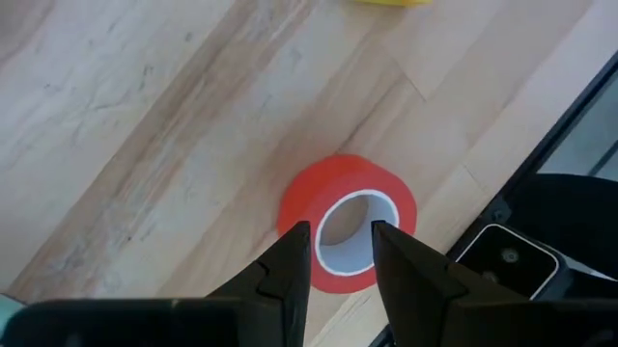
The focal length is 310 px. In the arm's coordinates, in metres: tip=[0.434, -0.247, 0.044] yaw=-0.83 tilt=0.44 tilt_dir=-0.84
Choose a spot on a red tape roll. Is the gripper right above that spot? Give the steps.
Red tape roll: pixel (344, 177)
Going straight down, the gripper lands at: (310, 203)
Error right in the picture ≈ 0.014 m
Error up in the picture ≈ 0.010 m
Picture right, in the arm's axes = (cos(yaw), sin(yaw)) = (cos(-0.83), sin(-0.83)) = (0.675, -0.738)
Picture up, in the arm's axes = (-sin(yaw), cos(yaw)) = (0.738, 0.675)
Move = error right * picture right + error up * picture up = 0.014 * (0.675, -0.738) + 0.010 * (0.738, 0.675) = (0.017, -0.004) m
Target = tip + move = (0.434, -0.247) + (0.017, -0.004) = (0.451, -0.251) m
Distance to move = sqrt(0.017^2 + (-0.004)^2) = 0.017 m
Lined up (within 0.02 m)? 0.017 < 0.02, so yes
